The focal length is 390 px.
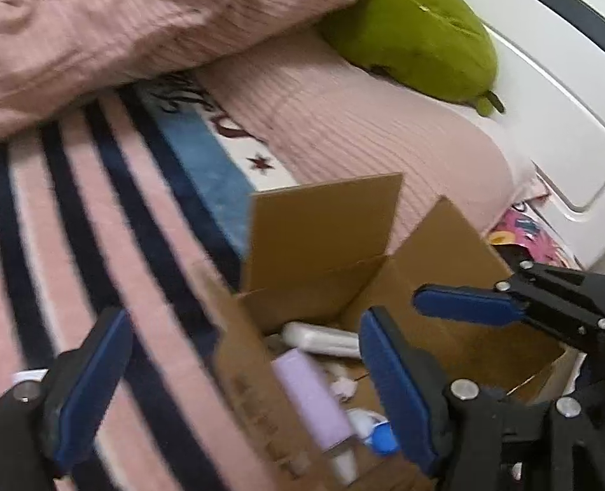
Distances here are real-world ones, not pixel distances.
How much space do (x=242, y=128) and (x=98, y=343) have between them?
0.48 meters

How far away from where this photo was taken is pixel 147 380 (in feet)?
0.93

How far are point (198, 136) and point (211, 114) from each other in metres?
0.06

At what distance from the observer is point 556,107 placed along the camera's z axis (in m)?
0.58

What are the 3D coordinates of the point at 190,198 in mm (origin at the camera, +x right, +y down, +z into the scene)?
(-126, -53, 425)

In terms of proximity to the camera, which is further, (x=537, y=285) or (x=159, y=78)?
(x=159, y=78)

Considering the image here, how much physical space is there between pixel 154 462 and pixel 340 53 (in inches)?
26.26

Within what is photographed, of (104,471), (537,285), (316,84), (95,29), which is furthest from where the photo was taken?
(316,84)

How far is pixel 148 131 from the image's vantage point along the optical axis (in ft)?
1.55

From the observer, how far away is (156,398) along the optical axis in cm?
27.8

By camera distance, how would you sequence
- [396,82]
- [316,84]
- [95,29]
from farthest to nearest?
1. [396,82]
2. [316,84]
3. [95,29]

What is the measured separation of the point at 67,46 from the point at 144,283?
0.897 ft

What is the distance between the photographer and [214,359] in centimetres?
31.6

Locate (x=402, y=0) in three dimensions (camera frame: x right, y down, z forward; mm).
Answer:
(182, -399, 545)

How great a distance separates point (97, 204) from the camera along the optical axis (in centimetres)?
37.0

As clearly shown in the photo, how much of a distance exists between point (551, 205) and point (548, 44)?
297mm

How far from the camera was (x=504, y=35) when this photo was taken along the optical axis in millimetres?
604

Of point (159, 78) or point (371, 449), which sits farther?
point (159, 78)

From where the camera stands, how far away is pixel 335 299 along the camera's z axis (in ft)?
1.09

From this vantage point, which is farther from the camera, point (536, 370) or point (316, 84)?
point (316, 84)

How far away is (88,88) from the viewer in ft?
1.24

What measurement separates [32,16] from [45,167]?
7.27 inches

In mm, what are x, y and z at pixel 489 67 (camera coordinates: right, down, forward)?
(336, -294, 571)
